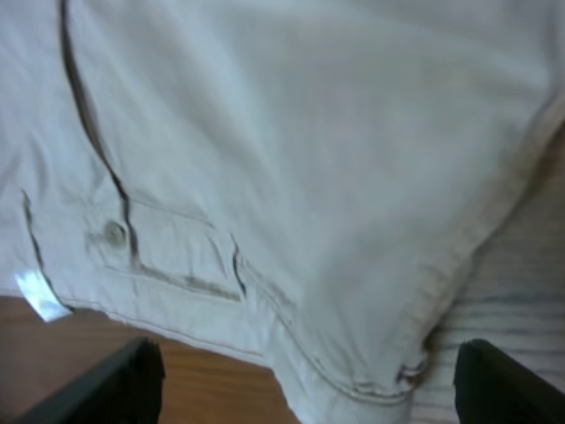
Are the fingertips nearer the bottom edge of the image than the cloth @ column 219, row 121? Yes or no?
Yes.
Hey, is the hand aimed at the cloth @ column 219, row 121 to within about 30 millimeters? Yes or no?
No.
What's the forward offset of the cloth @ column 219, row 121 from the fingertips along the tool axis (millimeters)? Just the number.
162
